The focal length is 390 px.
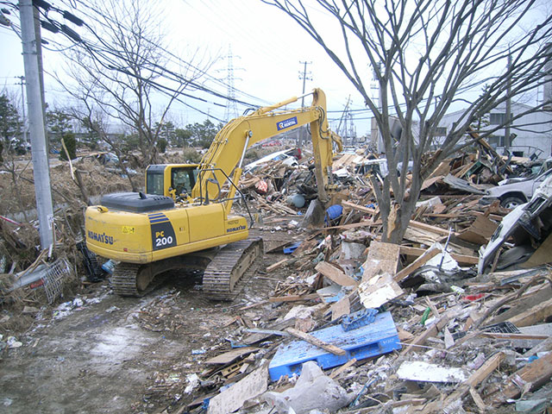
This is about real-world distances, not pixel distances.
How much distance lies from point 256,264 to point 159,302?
236cm

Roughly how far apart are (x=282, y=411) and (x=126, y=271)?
5061mm

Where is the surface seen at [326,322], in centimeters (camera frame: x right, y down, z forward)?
(64, 146, 487)

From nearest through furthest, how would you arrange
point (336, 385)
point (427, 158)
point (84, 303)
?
point (336, 385)
point (427, 158)
point (84, 303)

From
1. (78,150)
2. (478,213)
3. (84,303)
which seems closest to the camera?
(84,303)

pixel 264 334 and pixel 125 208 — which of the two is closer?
pixel 264 334

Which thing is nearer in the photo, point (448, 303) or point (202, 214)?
point (448, 303)

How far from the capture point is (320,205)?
11.9m

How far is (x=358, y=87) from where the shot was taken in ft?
17.1

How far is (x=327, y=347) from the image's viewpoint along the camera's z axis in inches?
154

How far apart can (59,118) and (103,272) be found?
2953 centimetres

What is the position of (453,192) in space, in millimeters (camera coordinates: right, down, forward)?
(5211, -418, 11320)

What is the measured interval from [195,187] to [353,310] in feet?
15.0

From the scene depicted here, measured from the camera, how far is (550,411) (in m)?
2.22

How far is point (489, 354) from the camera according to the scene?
306 centimetres

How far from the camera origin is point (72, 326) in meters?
6.25

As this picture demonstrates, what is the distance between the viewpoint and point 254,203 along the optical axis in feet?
58.5

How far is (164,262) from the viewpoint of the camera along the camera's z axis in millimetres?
7480

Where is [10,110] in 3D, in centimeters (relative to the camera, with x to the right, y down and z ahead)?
(-1873, -679, 2719)

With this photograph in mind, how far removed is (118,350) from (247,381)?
244 centimetres

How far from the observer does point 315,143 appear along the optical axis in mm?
10633

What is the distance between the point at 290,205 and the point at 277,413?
45.0 ft

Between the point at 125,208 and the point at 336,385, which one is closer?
the point at 336,385
